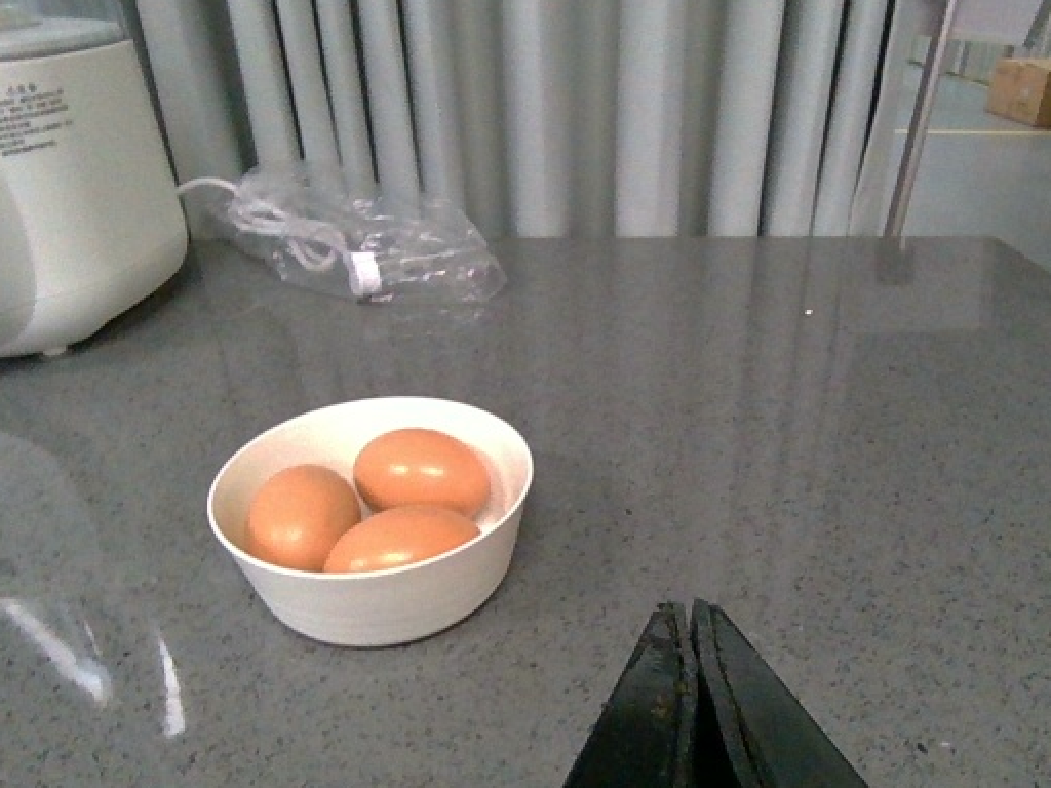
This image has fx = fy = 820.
The egg at pixel (306, 505) has a depth from the camera of 304 mm.
A grasp on the bowl at pixel (403, 604) requires a jaw opening of about 111 mm.
The bowl at pixel (403, 604) is at a depth of 279 mm.
From where the picture was taken, the white joyoung appliance at pixel (64, 224) is about 465 mm away.
